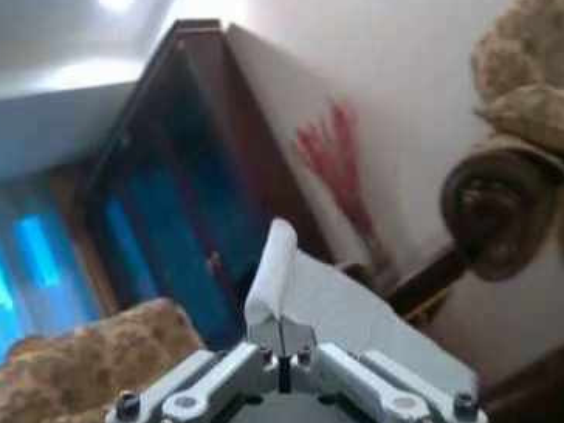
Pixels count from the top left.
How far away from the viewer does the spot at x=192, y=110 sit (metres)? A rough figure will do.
2.94 metres
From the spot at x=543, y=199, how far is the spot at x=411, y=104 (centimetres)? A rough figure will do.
118 centimetres
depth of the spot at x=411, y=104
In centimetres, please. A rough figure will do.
260 centimetres
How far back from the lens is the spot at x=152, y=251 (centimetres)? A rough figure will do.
340 centimetres
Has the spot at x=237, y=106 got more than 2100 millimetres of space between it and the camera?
Yes
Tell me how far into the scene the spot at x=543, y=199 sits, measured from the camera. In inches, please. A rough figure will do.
59 inches
